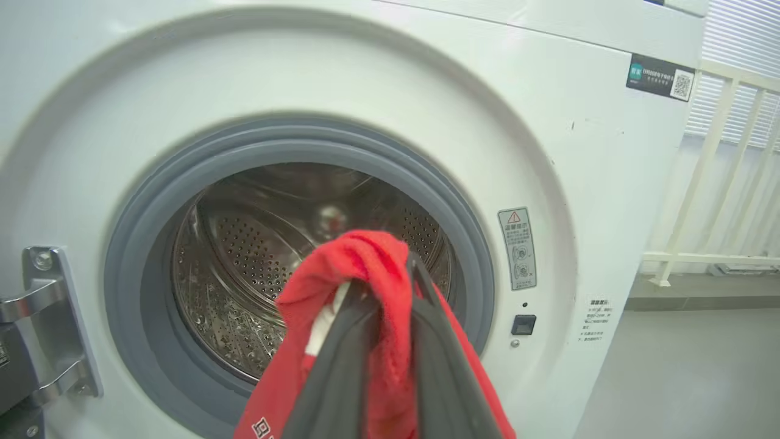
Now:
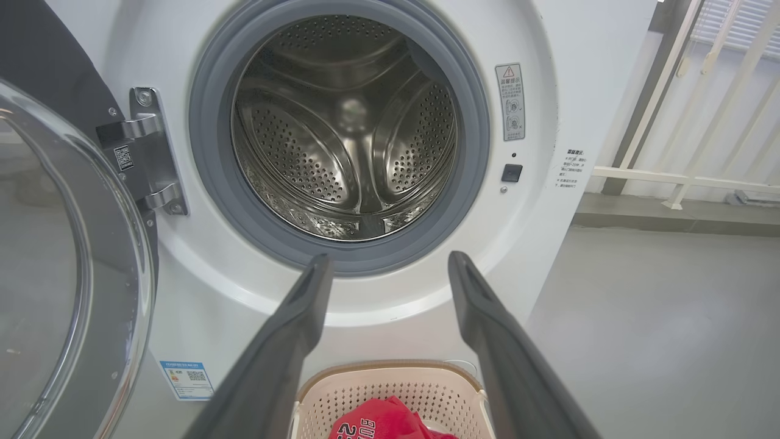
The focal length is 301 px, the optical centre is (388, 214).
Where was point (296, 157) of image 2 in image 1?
[267, 265]
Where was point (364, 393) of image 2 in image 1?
out of view
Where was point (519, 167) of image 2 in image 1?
[532, 317]
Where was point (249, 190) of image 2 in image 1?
[188, 352]
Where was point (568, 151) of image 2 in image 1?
[591, 302]
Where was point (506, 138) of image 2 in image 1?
[514, 287]
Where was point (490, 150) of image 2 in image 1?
[496, 302]
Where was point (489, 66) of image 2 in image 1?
[490, 213]
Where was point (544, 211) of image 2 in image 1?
[565, 369]
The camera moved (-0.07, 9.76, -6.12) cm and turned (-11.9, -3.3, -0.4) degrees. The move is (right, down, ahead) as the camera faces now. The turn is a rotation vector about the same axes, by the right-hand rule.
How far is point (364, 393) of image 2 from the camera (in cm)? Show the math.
Match in image 1: out of view, so can't triangulate
Depth ≈ 48.7 cm
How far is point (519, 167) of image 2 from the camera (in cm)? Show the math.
Match in image 1: (532, 317)
Lens distortion: small
Corrected for the turn = (532, 317) rotated by (11.9, 3.3, 0.4) degrees = (546, 254)
Disparity in y = 254 − 167 = 87 px
Pixels from centre = 254 − 214 = 40 px
Depth = (focal length × move down − pixels from centre × move ahead) ÷ disparity = (301 × 9.76 − 40 × (-6.12)) ÷ 87 = (2937.76 − (-244.8)) ÷ 87 = 3182.56 ÷ 87 = 36.6 cm
